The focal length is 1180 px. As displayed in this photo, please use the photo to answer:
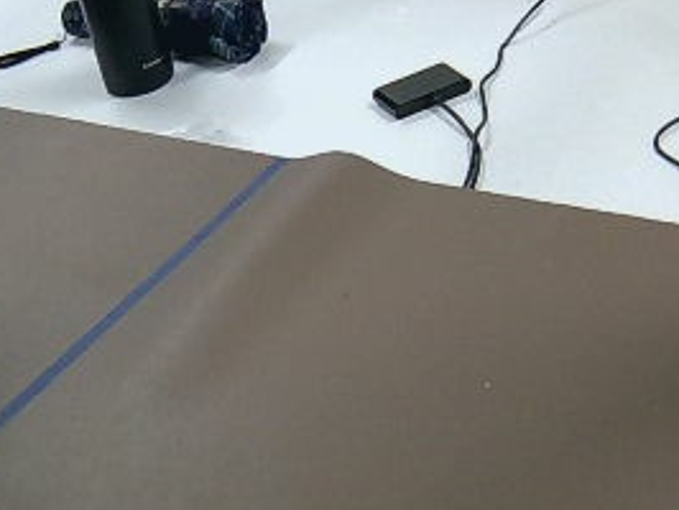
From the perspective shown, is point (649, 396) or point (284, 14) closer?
point (649, 396)

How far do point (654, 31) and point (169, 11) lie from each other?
1.503ft

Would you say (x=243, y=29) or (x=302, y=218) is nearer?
(x=302, y=218)

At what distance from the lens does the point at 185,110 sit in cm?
111.8

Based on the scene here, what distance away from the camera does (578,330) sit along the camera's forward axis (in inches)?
23.66

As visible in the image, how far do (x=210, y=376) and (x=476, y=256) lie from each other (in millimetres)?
165

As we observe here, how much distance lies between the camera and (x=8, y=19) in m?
1.390

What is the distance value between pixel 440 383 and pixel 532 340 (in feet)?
0.175

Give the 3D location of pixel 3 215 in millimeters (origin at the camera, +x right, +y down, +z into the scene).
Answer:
(-230, -28, 801)

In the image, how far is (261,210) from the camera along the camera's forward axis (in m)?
0.746

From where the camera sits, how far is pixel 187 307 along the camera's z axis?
26.55 inches

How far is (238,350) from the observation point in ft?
2.077

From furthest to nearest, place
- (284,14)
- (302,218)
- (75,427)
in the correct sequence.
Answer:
1. (284,14)
2. (302,218)
3. (75,427)

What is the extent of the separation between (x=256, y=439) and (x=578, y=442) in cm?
15.3

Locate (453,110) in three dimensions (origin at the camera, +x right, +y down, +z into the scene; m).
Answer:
(0.095, -0.120, 1.028)

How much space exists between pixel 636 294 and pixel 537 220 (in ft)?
0.297

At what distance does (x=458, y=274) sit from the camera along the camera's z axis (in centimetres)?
65.7

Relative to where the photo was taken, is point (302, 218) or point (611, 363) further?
point (302, 218)

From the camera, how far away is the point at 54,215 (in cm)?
78.8

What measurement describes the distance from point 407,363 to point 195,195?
0.238m

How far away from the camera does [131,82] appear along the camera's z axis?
45.63 inches

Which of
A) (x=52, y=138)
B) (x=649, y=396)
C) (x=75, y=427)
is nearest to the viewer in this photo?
(x=649, y=396)

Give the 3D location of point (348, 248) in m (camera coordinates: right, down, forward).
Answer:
(0.005, -0.003, 0.696)
